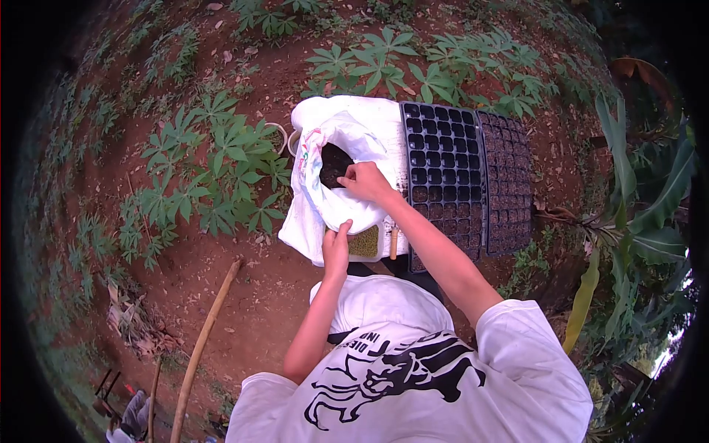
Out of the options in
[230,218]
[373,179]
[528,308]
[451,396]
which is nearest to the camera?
[451,396]

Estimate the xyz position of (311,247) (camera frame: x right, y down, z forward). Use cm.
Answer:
(-13.9, 5.6, 64.1)

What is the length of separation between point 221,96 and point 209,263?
1.116 m

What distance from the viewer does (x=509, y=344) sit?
194 millimetres

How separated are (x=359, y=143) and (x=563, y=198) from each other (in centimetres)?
241.7

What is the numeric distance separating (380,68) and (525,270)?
4.543ft

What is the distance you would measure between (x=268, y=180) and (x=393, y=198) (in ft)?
3.246

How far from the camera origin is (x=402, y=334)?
1.235 feet

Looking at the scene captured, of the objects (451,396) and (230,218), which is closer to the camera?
(451,396)

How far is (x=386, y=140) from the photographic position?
0.646 meters

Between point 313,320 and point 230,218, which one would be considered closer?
point 313,320

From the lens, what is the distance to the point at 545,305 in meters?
1.501

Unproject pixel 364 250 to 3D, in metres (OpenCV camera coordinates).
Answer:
(0.013, 0.067, 0.645)

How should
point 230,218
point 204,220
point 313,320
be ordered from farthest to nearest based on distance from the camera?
point 230,218
point 204,220
point 313,320

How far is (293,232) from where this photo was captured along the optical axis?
0.738 m

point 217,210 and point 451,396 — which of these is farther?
point 217,210

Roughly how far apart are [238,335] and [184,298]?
0.531 meters

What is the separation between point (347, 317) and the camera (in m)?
0.449

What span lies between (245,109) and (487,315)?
1.547 meters

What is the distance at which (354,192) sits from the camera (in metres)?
0.485

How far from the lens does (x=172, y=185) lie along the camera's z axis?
3.763 feet

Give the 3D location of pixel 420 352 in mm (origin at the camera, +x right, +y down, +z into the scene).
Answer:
(91, 187, 294)

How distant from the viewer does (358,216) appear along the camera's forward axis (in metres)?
0.479
